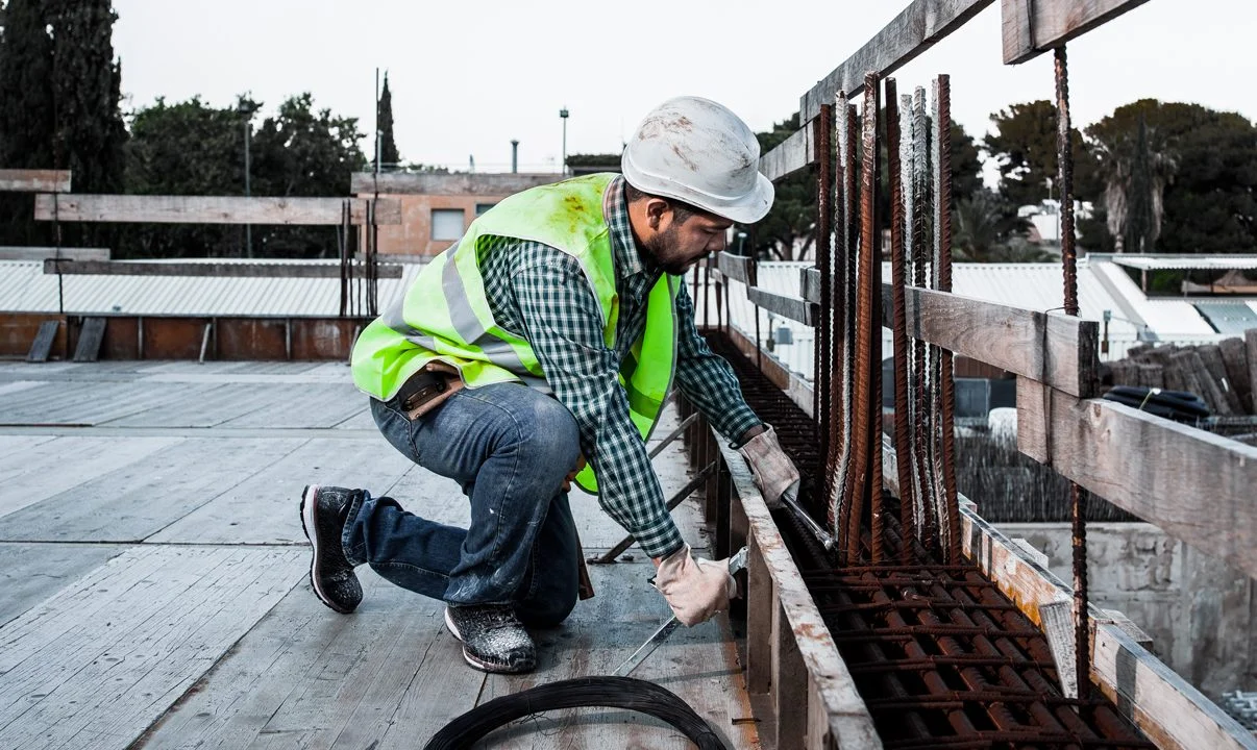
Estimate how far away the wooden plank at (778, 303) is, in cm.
505.5
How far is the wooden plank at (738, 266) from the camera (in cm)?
703.9
